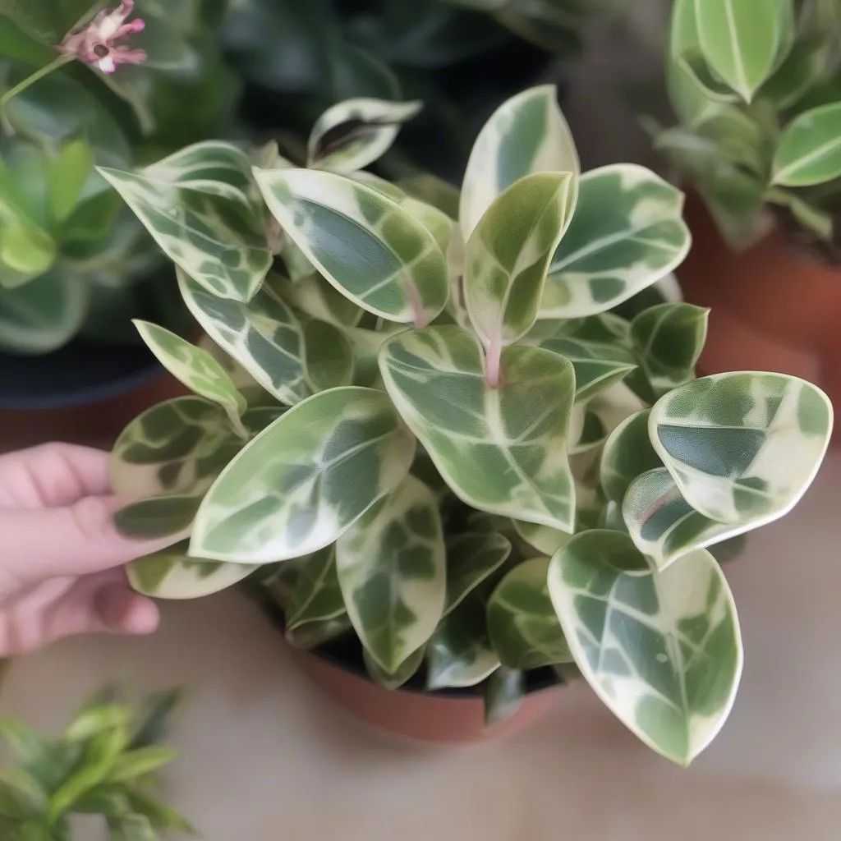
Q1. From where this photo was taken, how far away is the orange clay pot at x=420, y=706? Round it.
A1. 47 cm or so.

